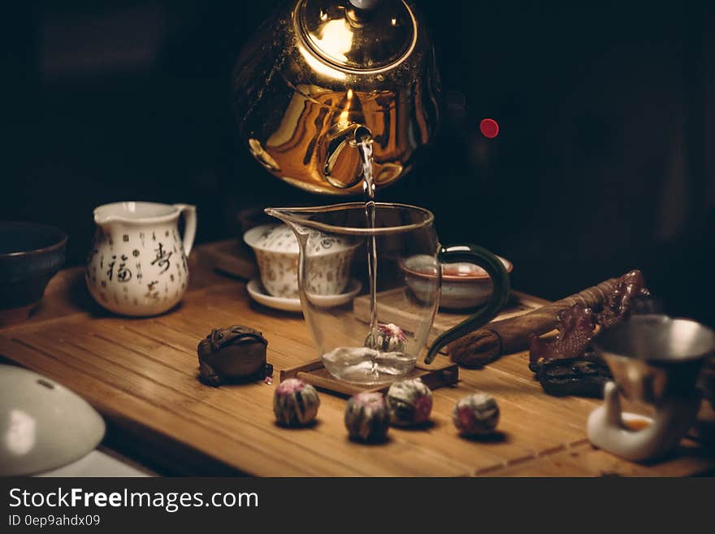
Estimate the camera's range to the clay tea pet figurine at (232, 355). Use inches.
Roughly 36.8 in from the viewpoint.
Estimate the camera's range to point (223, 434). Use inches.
Roughly 34.4 in from the viewpoint.
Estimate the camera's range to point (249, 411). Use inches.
Roughly 35.6 in from the viewpoint.
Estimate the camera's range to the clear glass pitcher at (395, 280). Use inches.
Roughly 35.8 in from the viewpoint.
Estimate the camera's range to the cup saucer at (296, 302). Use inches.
Roughly 41.7 in from the viewpoint.
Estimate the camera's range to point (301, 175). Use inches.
Roughly 40.5 in from the viewpoint.
